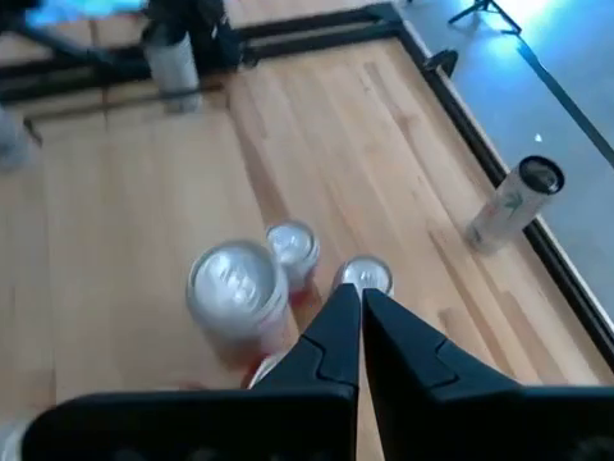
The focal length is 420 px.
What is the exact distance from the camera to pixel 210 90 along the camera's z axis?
69.6 cm

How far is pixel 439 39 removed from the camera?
212.0 centimetres

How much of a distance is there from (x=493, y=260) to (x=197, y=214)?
406mm

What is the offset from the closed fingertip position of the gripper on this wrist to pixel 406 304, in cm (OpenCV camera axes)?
(11.4, 7.8, 42.8)

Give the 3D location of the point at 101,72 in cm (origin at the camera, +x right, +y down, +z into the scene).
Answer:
(-32.5, -25.1, 67.3)

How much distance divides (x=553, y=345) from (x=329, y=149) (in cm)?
41.8

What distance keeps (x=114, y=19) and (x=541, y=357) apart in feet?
2.884

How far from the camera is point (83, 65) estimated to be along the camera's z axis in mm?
685

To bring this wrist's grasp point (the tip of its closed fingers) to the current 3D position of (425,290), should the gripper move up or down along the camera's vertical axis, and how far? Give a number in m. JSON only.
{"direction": "down", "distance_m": 0.061}

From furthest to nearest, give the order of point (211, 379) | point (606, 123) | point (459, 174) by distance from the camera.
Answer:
1. point (606, 123)
2. point (459, 174)
3. point (211, 379)

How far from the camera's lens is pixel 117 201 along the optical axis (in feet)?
1.380

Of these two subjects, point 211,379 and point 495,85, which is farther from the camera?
point 495,85

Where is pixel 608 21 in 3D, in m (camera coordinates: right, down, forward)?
(1.761, -1.223, 2.294)

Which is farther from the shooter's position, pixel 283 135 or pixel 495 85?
pixel 495 85

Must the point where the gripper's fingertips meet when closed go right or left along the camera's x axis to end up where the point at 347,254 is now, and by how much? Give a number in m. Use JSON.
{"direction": "right", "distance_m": 0.039}

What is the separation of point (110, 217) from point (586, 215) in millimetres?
1853

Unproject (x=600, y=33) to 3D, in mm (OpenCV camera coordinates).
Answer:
(1672, -1119, 2238)

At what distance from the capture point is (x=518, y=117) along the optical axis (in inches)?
74.76

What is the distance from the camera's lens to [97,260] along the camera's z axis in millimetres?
390

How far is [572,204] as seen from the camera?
66.38 inches

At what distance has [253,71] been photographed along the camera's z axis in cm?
72.3

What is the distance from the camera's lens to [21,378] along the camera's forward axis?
476 millimetres

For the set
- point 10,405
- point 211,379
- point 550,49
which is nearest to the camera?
point 211,379

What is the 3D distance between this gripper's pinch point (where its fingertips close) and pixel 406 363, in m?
0.042

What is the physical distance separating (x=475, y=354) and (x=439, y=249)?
148 mm

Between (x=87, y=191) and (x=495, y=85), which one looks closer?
(x=87, y=191)

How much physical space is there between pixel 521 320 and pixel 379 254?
20.6 cm
